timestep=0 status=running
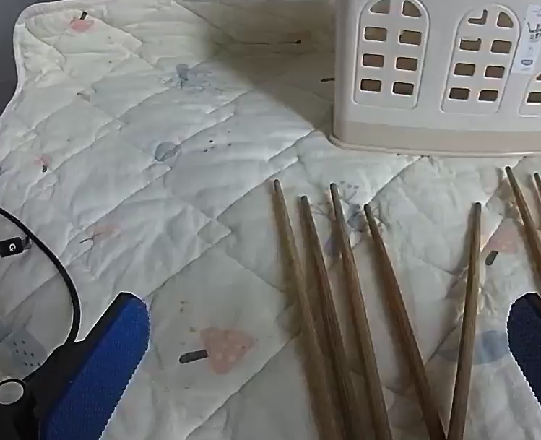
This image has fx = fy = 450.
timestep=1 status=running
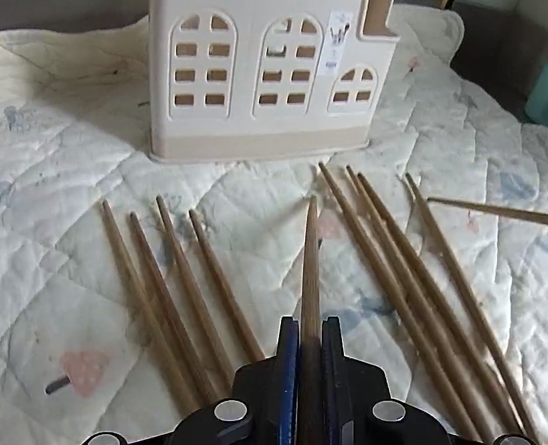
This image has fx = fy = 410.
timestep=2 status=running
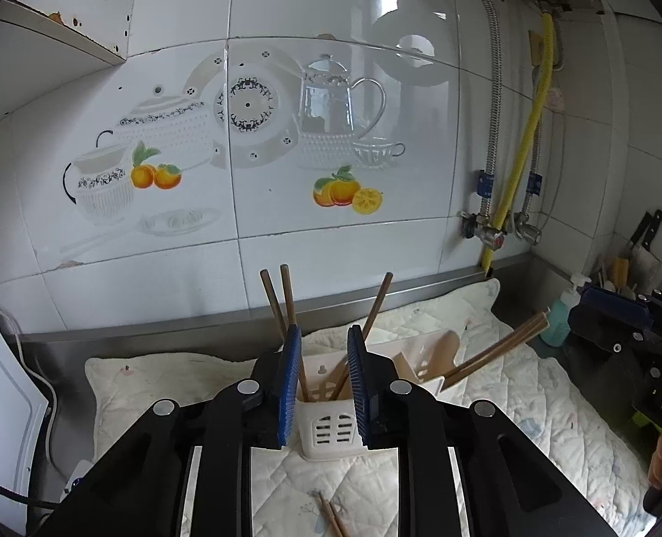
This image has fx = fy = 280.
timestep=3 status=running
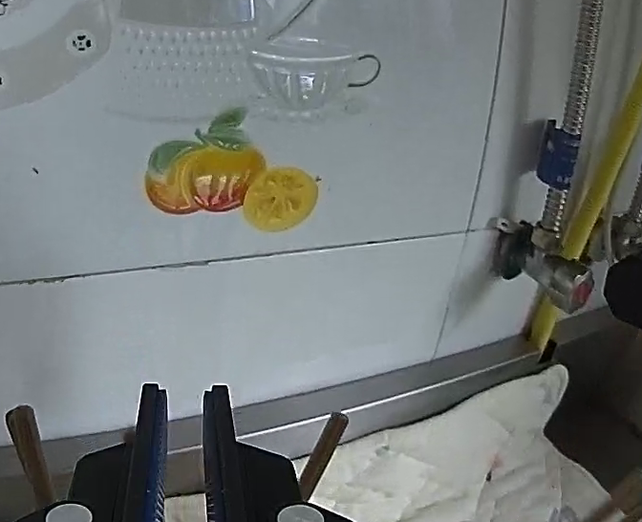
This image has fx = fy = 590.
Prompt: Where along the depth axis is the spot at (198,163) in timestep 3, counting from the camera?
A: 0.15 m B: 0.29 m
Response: B: 0.29 m

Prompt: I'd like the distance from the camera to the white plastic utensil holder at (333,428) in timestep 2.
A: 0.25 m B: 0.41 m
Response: A: 0.25 m

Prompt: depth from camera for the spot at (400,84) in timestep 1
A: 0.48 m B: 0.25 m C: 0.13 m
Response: A: 0.48 m

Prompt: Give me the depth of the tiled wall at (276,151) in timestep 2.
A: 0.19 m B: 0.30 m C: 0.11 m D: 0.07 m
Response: B: 0.30 m

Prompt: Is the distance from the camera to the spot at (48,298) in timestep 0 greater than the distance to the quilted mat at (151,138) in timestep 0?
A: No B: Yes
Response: A: No

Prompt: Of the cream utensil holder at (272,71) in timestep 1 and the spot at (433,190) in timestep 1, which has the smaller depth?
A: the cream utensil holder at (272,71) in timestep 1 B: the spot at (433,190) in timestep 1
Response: A: the cream utensil holder at (272,71) in timestep 1

